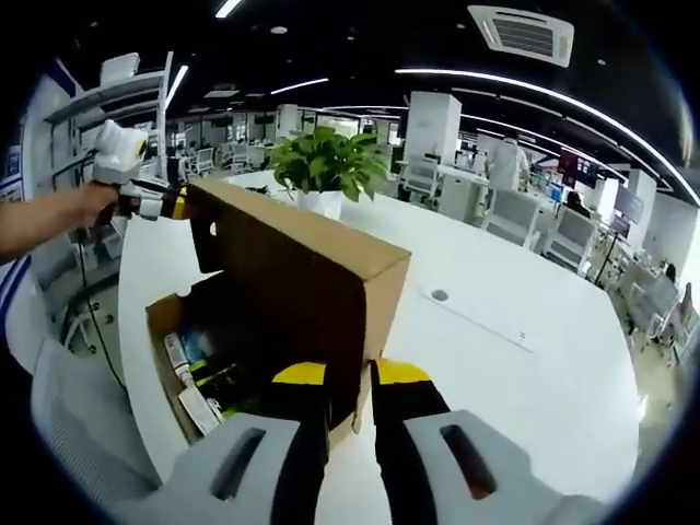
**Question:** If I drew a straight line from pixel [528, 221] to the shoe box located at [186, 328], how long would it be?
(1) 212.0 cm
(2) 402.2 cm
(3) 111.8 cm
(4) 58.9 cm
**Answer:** (1)

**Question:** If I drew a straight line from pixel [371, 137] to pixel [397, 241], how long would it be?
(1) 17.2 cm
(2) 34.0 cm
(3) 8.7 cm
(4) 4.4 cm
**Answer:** (2)

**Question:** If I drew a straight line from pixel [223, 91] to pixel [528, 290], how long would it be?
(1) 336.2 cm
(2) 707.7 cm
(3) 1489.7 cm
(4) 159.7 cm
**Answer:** (2)

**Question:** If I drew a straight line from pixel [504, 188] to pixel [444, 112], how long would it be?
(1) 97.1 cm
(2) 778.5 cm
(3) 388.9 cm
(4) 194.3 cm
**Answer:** (3)

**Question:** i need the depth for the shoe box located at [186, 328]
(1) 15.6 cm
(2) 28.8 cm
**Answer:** (2)

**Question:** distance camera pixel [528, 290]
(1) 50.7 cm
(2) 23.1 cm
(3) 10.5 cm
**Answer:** (1)

